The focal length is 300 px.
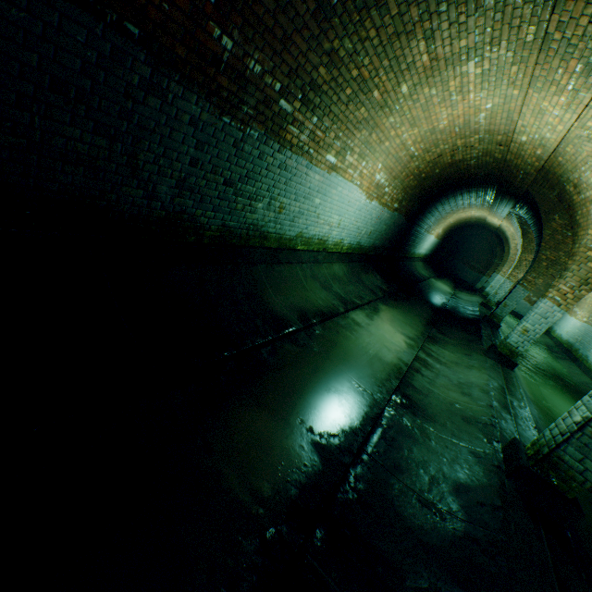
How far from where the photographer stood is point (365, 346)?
5.58 meters

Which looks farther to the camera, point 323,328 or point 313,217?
point 313,217

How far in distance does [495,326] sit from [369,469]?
1124 cm

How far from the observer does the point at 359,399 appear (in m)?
4.03

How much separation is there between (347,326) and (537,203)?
27.9 ft

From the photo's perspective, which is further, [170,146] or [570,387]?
[570,387]

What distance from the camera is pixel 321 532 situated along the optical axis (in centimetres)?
216

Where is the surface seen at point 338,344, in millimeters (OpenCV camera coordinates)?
(724, 835, 5090)

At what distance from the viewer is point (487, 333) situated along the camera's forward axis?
10031 millimetres

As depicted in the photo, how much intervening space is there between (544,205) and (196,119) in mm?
11132

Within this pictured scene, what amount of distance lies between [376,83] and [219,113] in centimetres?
263

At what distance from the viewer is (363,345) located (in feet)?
18.3

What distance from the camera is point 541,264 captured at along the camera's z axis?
10.6 metres

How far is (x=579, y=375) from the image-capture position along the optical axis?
13.1 meters

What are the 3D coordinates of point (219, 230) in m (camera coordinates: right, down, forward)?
(-1.07, -0.92, 4.16)

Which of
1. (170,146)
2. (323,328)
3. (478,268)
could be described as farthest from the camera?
(478,268)

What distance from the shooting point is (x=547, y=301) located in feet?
22.5

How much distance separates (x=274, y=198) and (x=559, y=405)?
10169 mm

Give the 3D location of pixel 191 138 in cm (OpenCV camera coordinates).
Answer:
(-107, -161, 302)

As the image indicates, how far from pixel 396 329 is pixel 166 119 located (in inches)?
249

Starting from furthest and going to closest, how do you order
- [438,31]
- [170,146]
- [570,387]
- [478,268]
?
[478,268]
[570,387]
[438,31]
[170,146]

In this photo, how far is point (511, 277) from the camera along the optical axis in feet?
50.2

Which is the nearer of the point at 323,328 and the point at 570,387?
the point at 323,328
